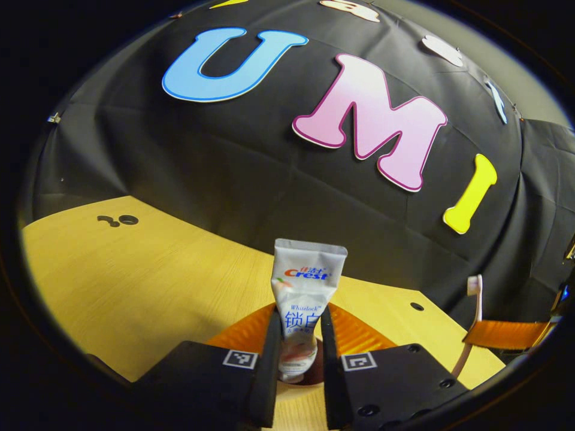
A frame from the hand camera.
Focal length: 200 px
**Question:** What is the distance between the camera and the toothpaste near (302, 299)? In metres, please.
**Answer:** 0.111 m

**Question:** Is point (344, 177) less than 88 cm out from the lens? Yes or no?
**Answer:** yes

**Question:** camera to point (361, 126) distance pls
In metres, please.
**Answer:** 0.351 m

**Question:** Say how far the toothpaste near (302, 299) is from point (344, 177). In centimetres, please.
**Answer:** 34.8 cm

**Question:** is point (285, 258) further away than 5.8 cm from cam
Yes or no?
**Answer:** yes

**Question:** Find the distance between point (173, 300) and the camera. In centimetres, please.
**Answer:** 21.6 cm

